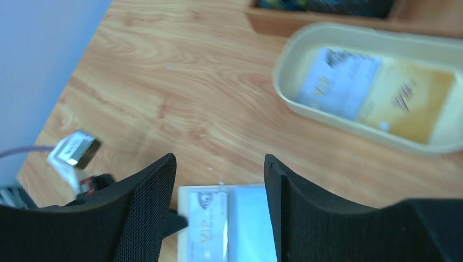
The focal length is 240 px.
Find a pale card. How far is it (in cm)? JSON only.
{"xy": [341, 82], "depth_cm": 27.3}
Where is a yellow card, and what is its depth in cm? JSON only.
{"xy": [421, 99], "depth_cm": 23.5}
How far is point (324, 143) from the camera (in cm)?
27.2
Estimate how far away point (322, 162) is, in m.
0.267
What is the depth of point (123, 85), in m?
0.457
